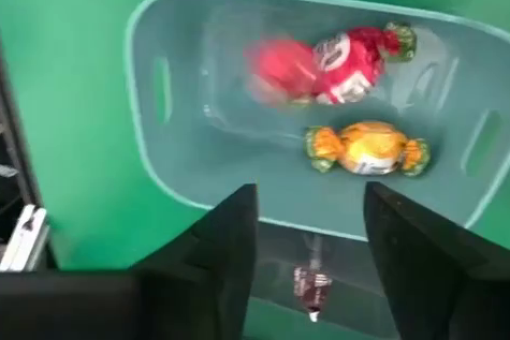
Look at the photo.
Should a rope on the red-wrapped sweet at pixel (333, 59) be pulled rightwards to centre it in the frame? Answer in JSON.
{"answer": "no"}
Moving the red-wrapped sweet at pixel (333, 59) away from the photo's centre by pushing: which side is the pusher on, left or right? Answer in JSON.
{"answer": "left"}
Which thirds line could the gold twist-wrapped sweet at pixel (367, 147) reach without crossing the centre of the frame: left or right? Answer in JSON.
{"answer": "right"}
